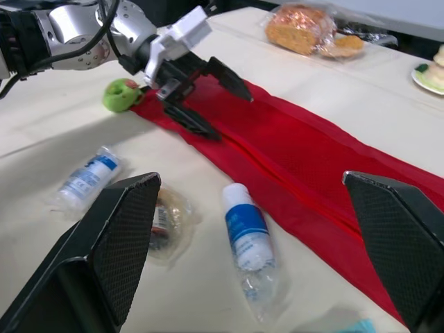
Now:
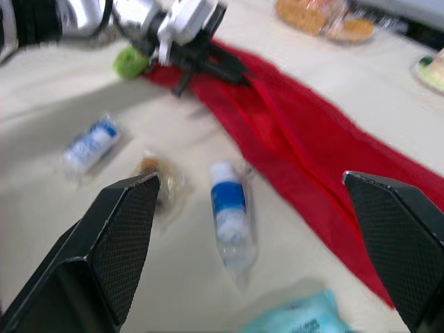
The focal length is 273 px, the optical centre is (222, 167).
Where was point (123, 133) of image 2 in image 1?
[123, 165]
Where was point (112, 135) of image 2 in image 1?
[112, 167]
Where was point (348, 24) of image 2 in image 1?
[339, 41]
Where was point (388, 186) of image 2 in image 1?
on the gripper
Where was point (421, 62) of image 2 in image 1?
[416, 69]
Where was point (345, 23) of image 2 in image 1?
[336, 40]
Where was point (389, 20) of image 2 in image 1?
[377, 34]
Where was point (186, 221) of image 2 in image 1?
[196, 253]
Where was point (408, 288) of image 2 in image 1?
on the gripper
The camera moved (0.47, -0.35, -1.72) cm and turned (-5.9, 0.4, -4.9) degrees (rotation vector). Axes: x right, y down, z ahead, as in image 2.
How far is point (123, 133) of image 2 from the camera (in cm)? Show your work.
Same point in image 1: (123, 165)
Lens distortion: small
Without the rotation = (123, 165) rotated by (5.9, -0.4, 4.9) degrees = (122, 128)
Parallax in y = 128 - 133 = -5 px, too small to triangulate
Depth ~ 32.9 cm
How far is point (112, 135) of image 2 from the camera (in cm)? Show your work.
Same point in image 1: (112, 167)
Lens distortion: small
Without the rotation = (112, 167) rotated by (5.9, -0.4, 4.9) degrees = (111, 129)
Parallax in y = 129 - 135 = -6 px, too small to triangulate
Depth ~ 30.3 cm
